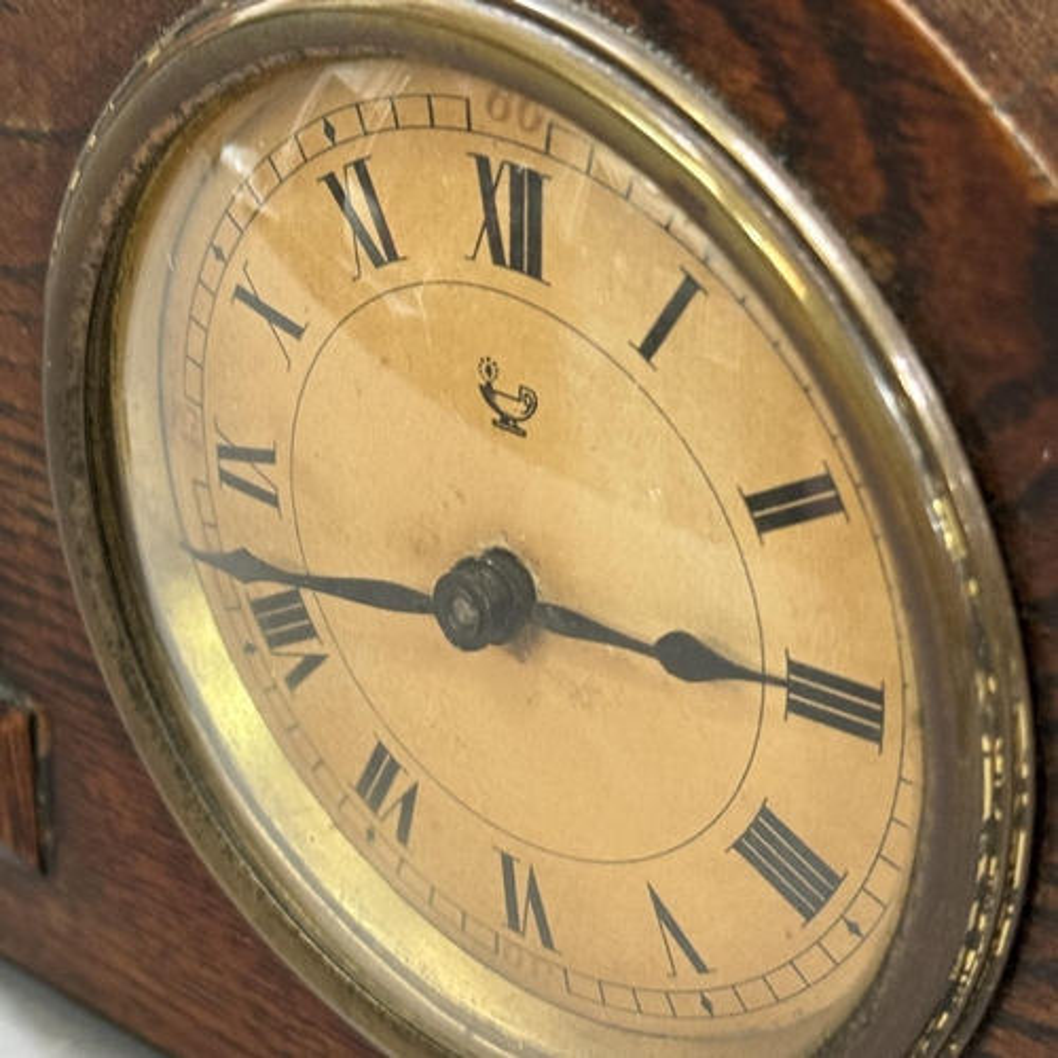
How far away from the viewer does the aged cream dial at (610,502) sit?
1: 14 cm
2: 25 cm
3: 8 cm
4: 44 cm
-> 2: 25 cm
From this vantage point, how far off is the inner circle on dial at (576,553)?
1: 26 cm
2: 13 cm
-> 1: 26 cm
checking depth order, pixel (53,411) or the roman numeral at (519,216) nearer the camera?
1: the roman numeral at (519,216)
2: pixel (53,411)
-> 1: the roman numeral at (519,216)
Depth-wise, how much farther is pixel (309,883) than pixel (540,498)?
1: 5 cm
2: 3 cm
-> 1: 5 cm
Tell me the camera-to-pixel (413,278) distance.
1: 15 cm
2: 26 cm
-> 2: 26 cm
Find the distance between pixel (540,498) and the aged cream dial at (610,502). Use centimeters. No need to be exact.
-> 1 cm.
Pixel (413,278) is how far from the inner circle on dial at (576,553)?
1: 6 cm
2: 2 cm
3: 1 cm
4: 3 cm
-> 4: 3 cm
